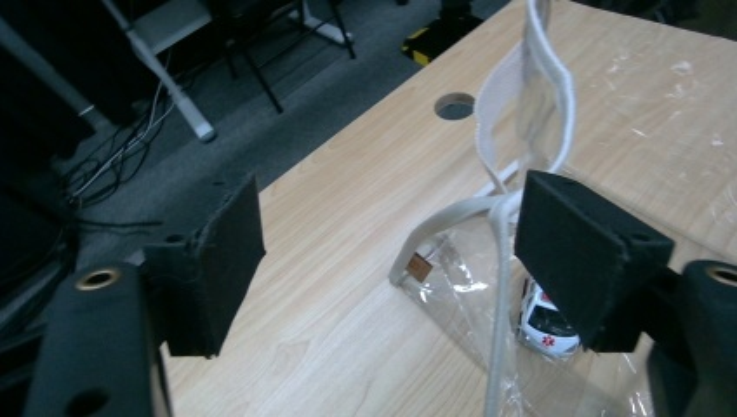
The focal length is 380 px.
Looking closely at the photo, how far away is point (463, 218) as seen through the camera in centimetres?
18.1

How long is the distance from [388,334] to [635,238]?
26.4 cm

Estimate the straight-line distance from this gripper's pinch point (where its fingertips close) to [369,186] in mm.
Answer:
301

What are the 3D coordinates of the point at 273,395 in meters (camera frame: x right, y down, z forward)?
(-0.078, 0.153, 0.307)

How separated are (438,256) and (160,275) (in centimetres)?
28.9

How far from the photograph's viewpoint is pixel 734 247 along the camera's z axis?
0.292 meters

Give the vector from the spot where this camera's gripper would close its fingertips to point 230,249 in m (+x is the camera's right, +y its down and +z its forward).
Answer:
(-0.036, 0.014, -0.024)

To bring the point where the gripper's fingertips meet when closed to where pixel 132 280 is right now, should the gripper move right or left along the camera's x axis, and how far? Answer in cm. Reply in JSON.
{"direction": "left", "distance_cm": 4.6}

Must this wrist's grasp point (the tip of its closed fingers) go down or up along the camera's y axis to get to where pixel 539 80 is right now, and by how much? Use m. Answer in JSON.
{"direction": "up", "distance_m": 0.061}

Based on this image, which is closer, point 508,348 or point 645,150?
point 508,348

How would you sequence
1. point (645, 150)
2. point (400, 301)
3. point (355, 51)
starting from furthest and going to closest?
point (355, 51)
point (645, 150)
point (400, 301)

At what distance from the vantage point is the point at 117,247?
52.29 inches

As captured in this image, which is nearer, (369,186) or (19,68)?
(369,186)

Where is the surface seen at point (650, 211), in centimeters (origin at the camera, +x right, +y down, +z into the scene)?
(24.3, 0.2, 32.2)

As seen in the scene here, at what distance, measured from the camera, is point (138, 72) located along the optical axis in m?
1.672

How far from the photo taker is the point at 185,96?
5.575 ft

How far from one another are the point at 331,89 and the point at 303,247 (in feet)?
4.230

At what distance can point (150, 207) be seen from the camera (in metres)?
1.402

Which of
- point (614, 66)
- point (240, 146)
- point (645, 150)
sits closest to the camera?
point (645, 150)

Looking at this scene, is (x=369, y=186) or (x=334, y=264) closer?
(x=334, y=264)

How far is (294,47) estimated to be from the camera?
1787mm

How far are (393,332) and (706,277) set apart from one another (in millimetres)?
267

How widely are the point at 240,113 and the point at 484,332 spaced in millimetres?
1527

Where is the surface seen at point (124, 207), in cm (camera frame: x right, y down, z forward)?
(-93.5, -0.3, 143.4)

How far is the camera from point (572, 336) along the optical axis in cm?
25.7

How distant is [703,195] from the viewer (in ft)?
1.046

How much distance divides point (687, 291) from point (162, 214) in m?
1.533
